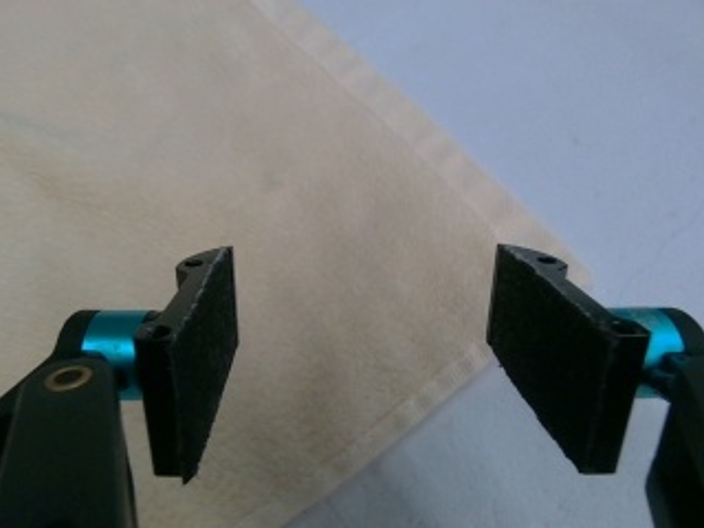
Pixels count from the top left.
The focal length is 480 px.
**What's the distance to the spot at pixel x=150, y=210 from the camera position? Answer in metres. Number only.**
0.152

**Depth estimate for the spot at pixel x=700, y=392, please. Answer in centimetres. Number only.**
6.5

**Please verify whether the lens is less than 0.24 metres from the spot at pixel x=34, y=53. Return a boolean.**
true

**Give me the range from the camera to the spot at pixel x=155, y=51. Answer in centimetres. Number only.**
18.5

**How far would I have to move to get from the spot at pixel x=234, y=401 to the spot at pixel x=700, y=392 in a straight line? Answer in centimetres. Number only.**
10.2

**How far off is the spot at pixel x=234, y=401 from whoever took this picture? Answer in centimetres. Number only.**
12.8

